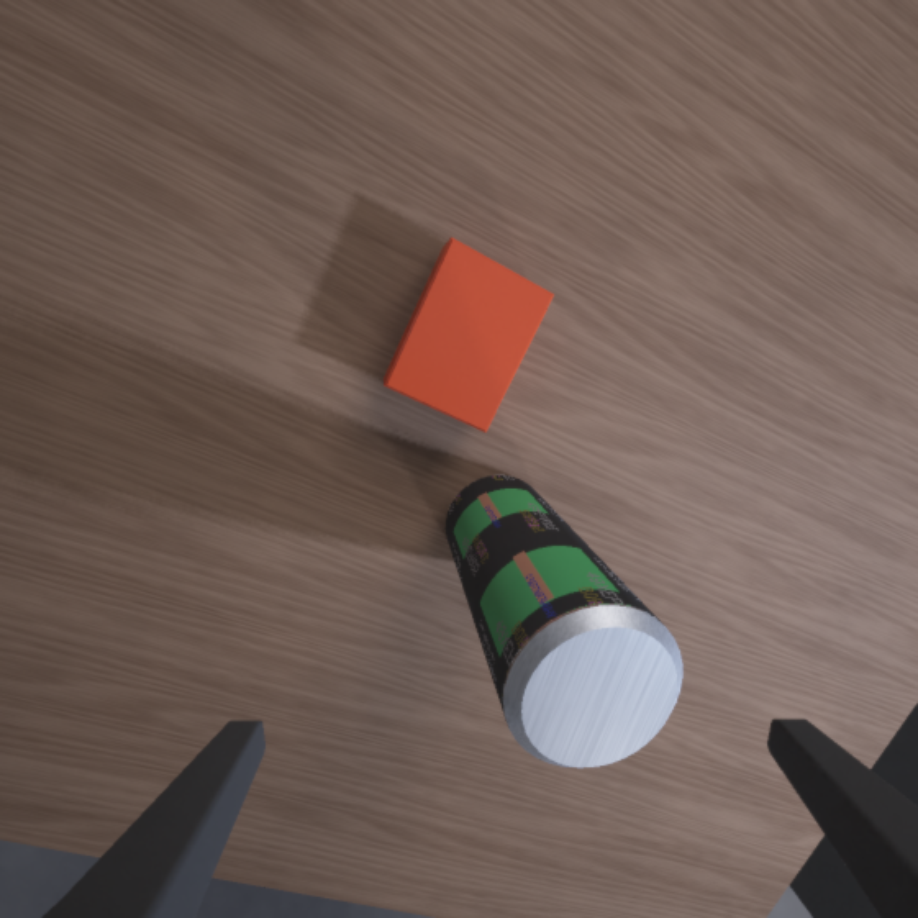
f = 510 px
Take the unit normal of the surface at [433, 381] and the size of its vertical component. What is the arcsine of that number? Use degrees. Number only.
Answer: 90
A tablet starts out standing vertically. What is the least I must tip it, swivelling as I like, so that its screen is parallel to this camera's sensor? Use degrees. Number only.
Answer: 73
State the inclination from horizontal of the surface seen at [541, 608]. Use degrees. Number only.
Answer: 90
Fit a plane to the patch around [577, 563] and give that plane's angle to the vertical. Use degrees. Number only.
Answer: 0
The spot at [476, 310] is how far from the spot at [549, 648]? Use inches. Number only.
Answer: 5.3
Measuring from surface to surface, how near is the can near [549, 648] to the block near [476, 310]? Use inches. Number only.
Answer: 1.1
